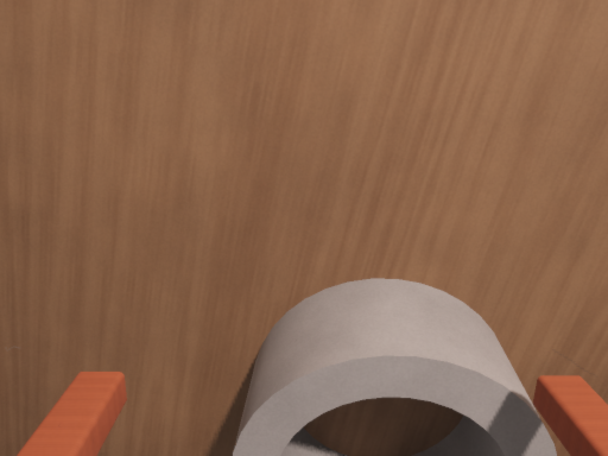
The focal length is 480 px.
**Give the 3D distance separating pixel (x=107, y=33) and pixel (x=486, y=190). No need to be exact.**
5 inches.

**Is pixel (x=99, y=198) less than 11 inches away from where the picture was taken?**
Yes.

**How far away does pixel (x=145, y=44) sit from the point where this was shot? No need to be exact.**
6 inches.

**Tell me how far into the scene pixel (x=367, y=306) sits, measured from the camera. No need to be exact.**
6 inches.

